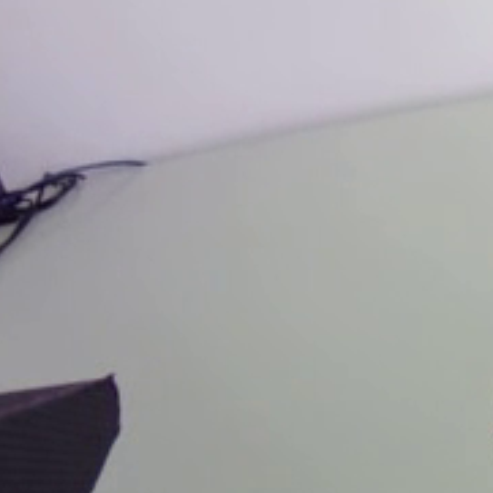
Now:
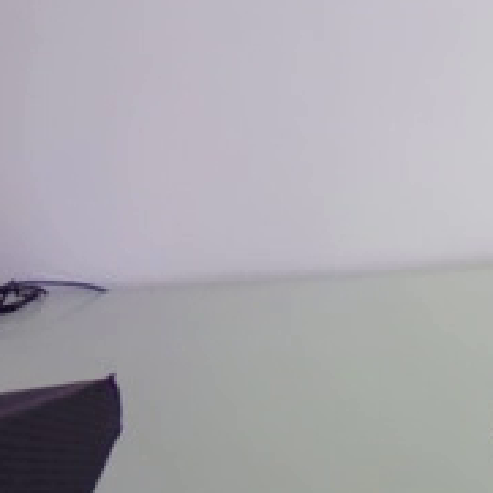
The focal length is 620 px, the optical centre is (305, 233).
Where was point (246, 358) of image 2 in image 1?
[297, 224]
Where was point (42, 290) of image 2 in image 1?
[79, 175]
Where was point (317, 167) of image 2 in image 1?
[345, 5]
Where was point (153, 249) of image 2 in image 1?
[186, 114]
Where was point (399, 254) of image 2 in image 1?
[443, 86]
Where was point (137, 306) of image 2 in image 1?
[178, 178]
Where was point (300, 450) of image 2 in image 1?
[364, 331]
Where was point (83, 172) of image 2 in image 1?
[98, 50]
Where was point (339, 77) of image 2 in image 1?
out of view
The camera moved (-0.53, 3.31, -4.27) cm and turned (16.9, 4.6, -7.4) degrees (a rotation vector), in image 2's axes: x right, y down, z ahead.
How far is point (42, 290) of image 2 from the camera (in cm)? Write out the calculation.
In image 1: (79, 175)
Lens distortion: too large to triangulate
Estimated depth ~ 81.3 cm
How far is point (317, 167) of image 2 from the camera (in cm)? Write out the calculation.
In image 1: (345, 5)
Lens distortion: too large to triangulate
Estimated depth ~ 77.9 cm
